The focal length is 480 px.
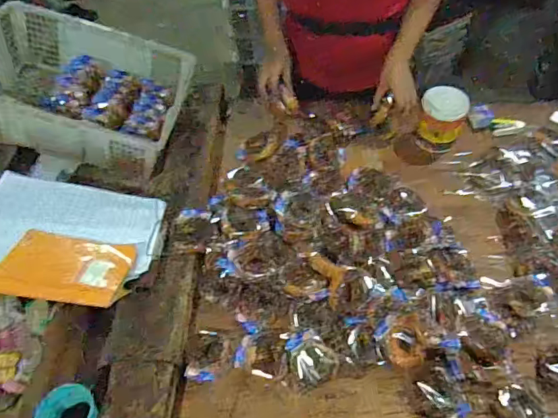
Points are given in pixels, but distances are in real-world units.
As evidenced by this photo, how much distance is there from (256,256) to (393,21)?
67.9 cm

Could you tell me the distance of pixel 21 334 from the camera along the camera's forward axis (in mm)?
905

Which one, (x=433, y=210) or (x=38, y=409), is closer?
(x=38, y=409)

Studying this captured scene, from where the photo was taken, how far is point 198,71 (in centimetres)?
134.2

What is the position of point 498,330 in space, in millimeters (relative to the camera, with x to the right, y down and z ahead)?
(399, 219, 852)

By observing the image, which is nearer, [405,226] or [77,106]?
[405,226]

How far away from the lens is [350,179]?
3.705ft

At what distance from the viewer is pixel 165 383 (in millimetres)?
840

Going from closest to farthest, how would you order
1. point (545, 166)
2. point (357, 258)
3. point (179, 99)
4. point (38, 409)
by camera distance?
1. point (38, 409)
2. point (357, 258)
3. point (545, 166)
4. point (179, 99)

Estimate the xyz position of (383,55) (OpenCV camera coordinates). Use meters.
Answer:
(0.265, -0.387, 1.197)

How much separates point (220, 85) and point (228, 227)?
1.642 feet

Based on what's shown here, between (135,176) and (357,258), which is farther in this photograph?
(135,176)

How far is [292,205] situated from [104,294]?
0.408 meters

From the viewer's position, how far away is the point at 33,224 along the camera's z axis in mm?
961

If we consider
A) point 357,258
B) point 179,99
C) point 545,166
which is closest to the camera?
point 357,258

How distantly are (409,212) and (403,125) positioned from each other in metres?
0.267

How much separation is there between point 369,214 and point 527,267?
0.340 m

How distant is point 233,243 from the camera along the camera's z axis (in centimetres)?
99.0

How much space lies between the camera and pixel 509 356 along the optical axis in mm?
833

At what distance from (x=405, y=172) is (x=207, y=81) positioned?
59.0 cm

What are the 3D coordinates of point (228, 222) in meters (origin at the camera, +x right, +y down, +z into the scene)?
(-0.105, 0.027, 1.022)

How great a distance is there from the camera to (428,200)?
1125 mm

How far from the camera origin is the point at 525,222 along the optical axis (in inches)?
39.74
